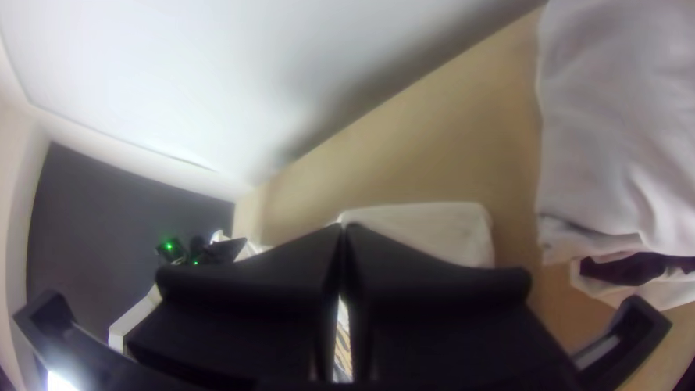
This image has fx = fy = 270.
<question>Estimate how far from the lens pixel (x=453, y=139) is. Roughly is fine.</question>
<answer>0.25 meters</answer>
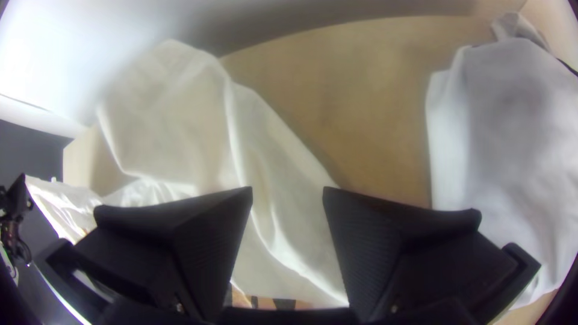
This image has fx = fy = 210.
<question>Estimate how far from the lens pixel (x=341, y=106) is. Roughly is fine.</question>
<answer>0.16 meters</answer>
